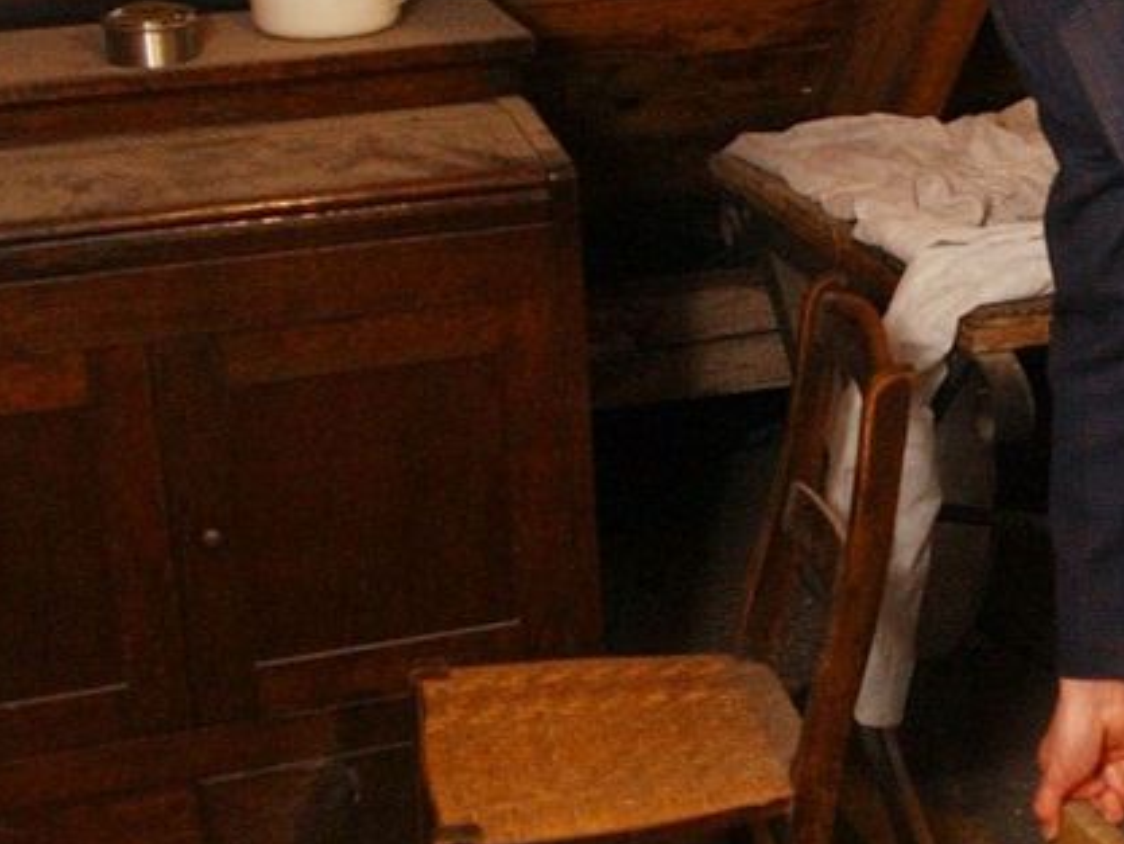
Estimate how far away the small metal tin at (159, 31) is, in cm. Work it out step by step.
Edge pixels: (101, 36), (204, 36)
Physical size ~ 10.7 cm
Size in the image = 204 - 101 = 103 px
Focal length ~ 2670 px
Distance = focal length * physical size / size in the image = 2670 * 10.7 / 103 = 277.4 cm
